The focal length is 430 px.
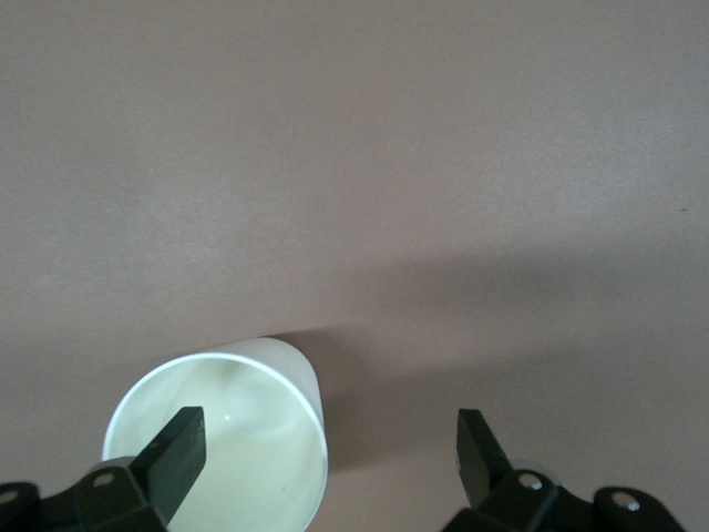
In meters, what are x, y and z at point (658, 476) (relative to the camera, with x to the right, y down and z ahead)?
(0.164, 0.112, 0.233)

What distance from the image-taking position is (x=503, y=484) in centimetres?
10.4

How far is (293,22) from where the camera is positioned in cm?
22.3

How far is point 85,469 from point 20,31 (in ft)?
0.76

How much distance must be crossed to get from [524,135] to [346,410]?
174 millimetres

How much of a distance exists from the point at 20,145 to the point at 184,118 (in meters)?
0.09

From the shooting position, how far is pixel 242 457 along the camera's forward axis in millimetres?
206

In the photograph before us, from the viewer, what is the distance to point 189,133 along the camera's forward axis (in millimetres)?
224

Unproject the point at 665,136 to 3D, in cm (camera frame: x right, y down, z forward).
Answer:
(16.5, -7.2, 22.8)

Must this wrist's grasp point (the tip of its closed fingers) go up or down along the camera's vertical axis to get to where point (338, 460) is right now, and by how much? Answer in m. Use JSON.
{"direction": "down", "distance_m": 0.040}

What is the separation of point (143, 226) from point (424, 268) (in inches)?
5.90

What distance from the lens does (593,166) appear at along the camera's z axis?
228mm

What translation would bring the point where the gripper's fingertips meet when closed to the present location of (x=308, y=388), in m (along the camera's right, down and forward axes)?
(-0.010, -0.013, 0.016)

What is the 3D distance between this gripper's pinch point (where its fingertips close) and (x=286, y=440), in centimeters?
6.5

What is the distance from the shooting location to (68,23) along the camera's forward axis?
0.22m

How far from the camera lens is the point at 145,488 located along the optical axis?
0.11 meters

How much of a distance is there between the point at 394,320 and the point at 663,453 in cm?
16.4

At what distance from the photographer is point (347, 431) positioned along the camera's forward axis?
0.752 feet

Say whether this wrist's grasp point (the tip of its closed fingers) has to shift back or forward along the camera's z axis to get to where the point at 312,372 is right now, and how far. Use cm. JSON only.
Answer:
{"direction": "forward", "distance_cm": 5.9}

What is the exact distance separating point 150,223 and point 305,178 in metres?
0.09

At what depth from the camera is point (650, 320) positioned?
230 mm

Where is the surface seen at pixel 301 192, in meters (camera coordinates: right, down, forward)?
(-0.029, -0.041, 0.225)
